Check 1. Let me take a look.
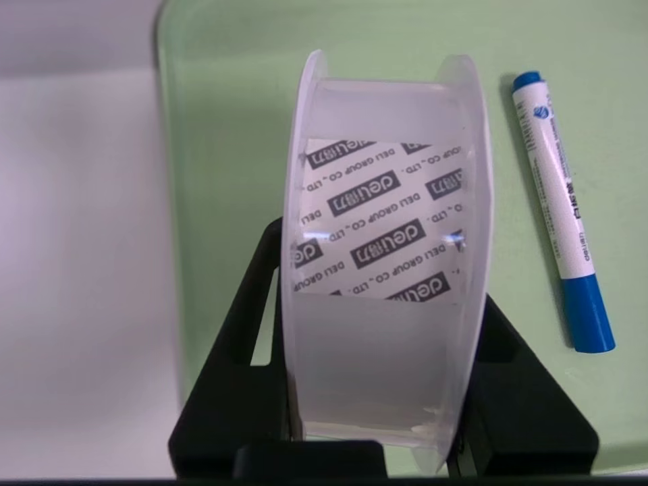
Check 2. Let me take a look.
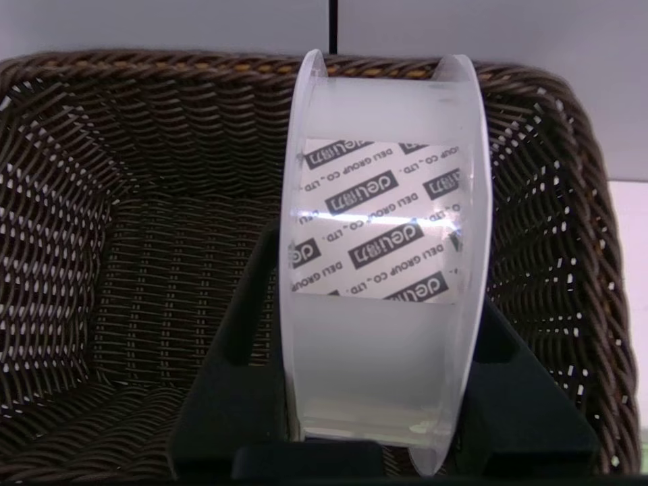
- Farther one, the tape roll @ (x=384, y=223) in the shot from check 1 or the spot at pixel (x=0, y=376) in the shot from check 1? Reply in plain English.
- the spot at pixel (x=0, y=376) in the shot from check 1
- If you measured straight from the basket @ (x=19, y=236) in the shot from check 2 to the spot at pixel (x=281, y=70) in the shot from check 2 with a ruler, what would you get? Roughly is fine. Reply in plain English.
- My estimate is 0.16 metres.
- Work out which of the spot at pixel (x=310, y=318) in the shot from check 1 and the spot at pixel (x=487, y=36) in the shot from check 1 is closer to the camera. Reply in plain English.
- Pretty sure it's the spot at pixel (x=310, y=318) in the shot from check 1.
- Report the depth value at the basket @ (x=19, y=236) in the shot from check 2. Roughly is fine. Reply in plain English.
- Looks like 0.22 metres.
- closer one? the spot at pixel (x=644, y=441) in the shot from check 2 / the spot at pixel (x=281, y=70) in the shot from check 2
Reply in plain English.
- The spot at pixel (x=281, y=70) in the shot from check 2.
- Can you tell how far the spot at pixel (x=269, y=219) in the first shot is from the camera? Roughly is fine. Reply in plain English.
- 0.22 metres or so.
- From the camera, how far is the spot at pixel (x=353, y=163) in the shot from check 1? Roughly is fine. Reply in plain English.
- The camera is 0.13 metres from the spot at pixel (x=353, y=163) in the shot from check 1.
